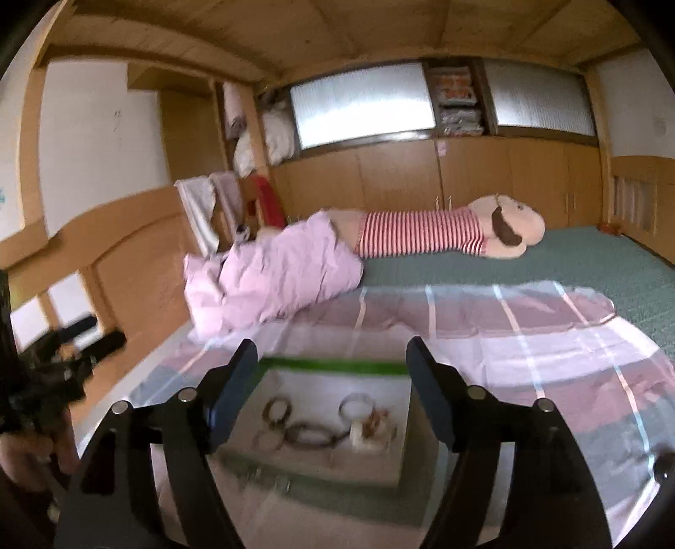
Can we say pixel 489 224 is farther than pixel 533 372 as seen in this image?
Yes

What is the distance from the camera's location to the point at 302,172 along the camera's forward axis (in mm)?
1246

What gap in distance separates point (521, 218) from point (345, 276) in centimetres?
73.0

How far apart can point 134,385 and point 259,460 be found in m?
0.450

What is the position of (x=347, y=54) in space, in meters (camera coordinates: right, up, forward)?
(0.064, 1.026, 0.883)

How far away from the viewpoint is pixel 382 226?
1032 millimetres

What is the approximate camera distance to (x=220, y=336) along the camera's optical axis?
0.668 meters

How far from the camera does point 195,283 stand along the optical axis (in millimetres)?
710

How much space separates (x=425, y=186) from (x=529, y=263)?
605 millimetres

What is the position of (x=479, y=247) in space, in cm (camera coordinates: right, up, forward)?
(54.4, 10.2, 85.6)

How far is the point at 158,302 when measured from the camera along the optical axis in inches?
24.98

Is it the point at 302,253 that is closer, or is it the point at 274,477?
the point at 274,477

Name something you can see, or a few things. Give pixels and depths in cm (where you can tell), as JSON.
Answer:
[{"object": "pale ring", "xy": [356, 406]}, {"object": "long striped plush toy", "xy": [443, 232], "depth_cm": 94.7}, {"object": "green mattress", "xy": [590, 257]}, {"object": "wooden headboard", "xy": [134, 270], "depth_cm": 56.1}, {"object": "crumpled pink quilt", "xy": [279, 274], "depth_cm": 73.0}]

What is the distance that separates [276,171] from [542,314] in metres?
1.305

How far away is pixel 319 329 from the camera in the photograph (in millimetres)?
638

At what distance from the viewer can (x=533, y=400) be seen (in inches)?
11.34

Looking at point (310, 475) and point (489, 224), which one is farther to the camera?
point (489, 224)

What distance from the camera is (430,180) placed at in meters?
1.100
